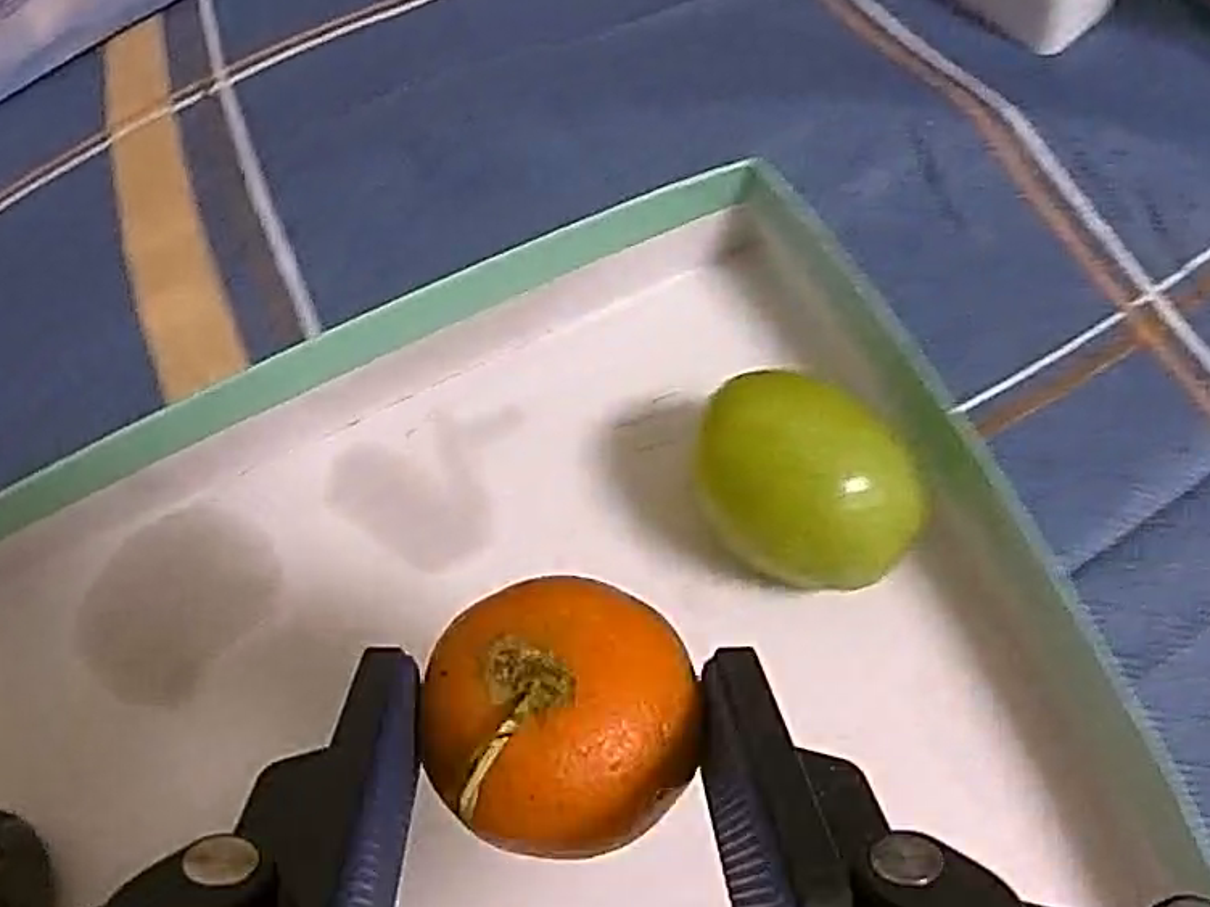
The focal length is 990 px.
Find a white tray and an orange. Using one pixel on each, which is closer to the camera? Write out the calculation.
White tray: pixel (295, 364), depth ≈ 22.8 cm
Orange: pixel (562, 713), depth ≈ 10.7 cm
Compare the depths: 10.7 < 22.8
Answer: orange
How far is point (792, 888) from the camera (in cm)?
7.3
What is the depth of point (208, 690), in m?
0.220
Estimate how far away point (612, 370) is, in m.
0.241
